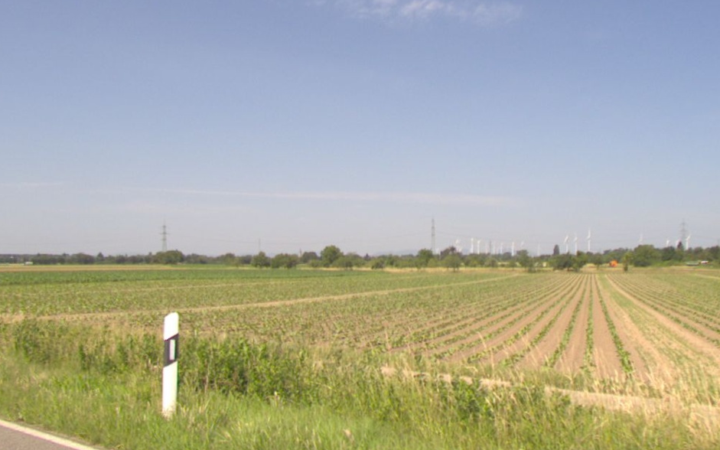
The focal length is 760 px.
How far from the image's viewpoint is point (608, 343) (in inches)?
1008

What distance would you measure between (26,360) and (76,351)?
0.84m

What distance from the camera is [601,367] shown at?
17.7 m

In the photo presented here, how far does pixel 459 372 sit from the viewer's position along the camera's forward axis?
14.1 metres

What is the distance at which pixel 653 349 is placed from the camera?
23.1m

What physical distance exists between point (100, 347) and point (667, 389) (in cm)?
969

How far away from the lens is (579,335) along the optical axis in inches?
1136

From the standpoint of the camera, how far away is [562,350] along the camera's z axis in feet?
70.8

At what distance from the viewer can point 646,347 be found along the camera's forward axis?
24.4 m

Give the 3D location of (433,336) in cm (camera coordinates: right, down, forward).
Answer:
(254, 374, 2619)

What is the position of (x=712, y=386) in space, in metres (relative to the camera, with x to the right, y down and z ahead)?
(6.49, 2.88, 13.97)

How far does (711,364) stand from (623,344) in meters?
6.19

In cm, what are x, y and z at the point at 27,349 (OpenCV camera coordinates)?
(-474, 173, 1087)

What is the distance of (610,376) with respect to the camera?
15.4 m

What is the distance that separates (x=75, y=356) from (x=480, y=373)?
7025 millimetres

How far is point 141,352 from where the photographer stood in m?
10.1

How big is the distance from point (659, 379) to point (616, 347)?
8.50 meters
